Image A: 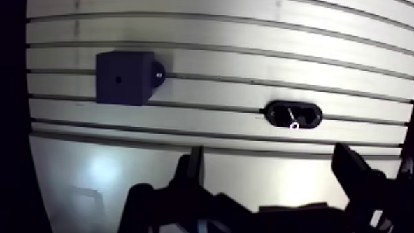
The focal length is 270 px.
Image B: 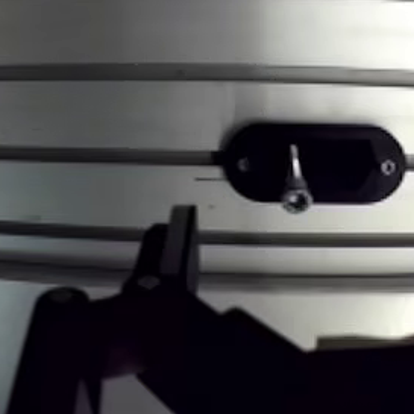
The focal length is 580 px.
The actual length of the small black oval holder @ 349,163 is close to 107 mm.
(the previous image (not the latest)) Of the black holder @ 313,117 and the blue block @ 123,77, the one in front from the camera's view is the blue block.
